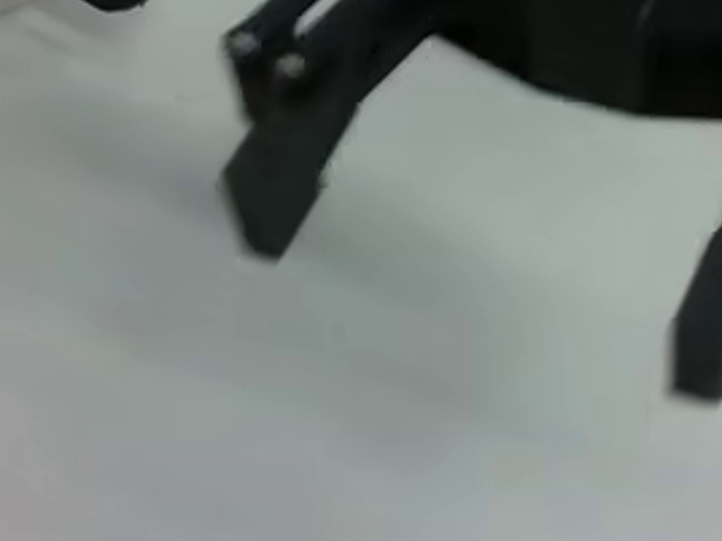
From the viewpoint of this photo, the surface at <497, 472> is 41 centimetres away.
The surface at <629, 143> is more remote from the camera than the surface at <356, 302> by 10 centimetres.
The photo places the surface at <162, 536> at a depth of 37 centimetres.
